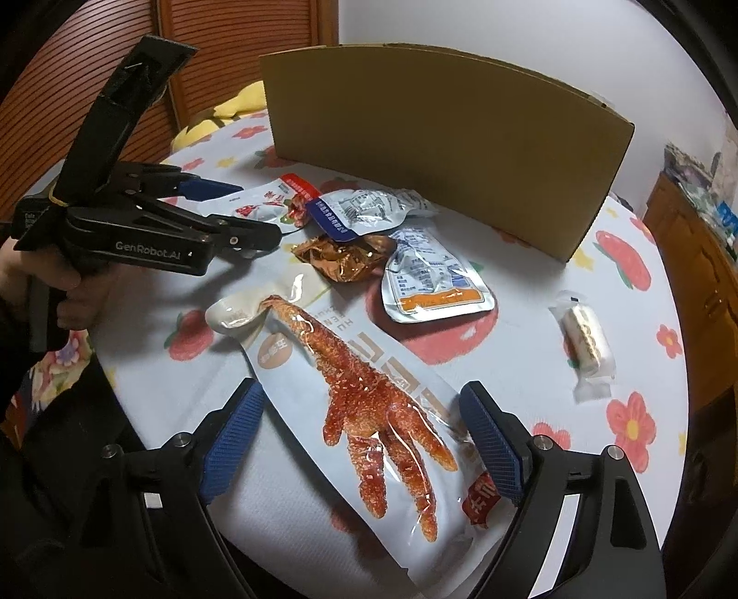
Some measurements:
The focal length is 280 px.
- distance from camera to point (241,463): 10.4 cm
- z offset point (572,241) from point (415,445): 5.9 cm
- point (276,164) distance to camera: 26.6 cm
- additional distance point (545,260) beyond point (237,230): 3.2 cm
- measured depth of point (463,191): 19.1 cm
